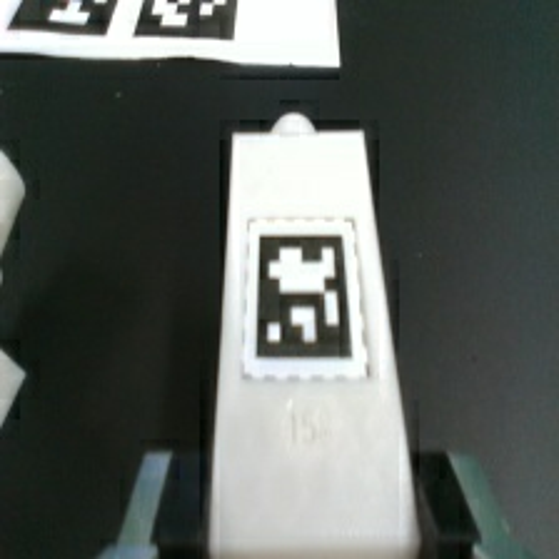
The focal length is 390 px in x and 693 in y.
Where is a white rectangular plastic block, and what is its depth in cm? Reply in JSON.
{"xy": [310, 457], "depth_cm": 6.7}
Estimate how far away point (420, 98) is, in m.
0.172
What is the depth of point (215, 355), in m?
0.121
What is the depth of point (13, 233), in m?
0.140
